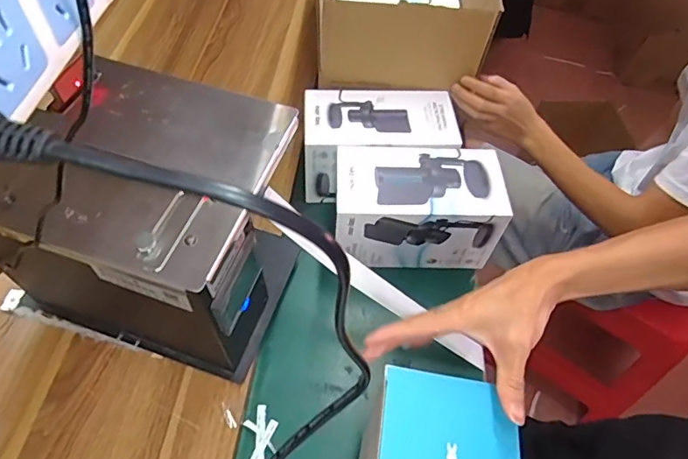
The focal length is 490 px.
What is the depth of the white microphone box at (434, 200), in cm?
72.4
